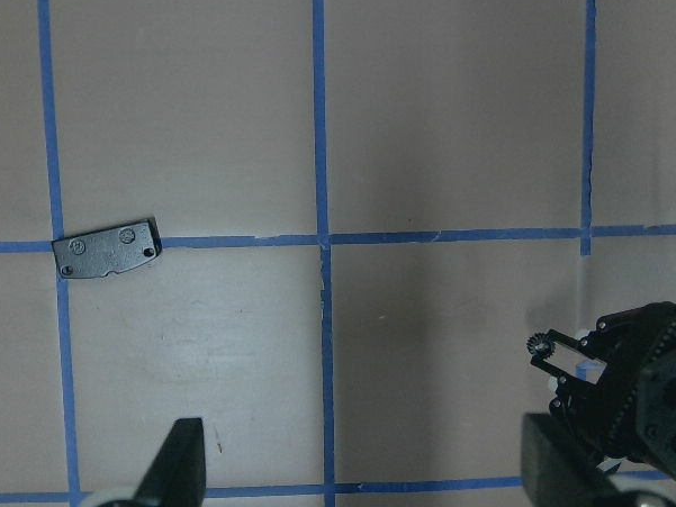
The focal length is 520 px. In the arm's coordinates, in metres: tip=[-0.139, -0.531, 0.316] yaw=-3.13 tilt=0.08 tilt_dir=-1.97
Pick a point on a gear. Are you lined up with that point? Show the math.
Gear: at (539, 344)
Going straight down, the gripper lands at: (324, 288)
Error right in the image: about 0.183 m
Error up in the image: about -0.049 m
Image right, in the arm's axes = (cos(yaw), sin(yaw)) = (cos(-3.13), sin(-3.13)) = (-1.000, -0.012)
Image up, in the arm's axes = (-sin(yaw), cos(yaw)) = (0.012, -1.000)
Move = error right * image right + error up * image up = 0.183 * (-1.000, -0.012) + (-0.049) * (0.012, -1.000) = (-0.184, 0.047) m
Goal = tip + move = (-0.139, -0.531) + (-0.184, 0.047) = (-0.323, -0.484) m
Length of the move = sqrt((-0.184)^2 + 0.047^2) = 0.190 m
Lined up (within 0.02 m)? 0.190 >= 0.02, so no
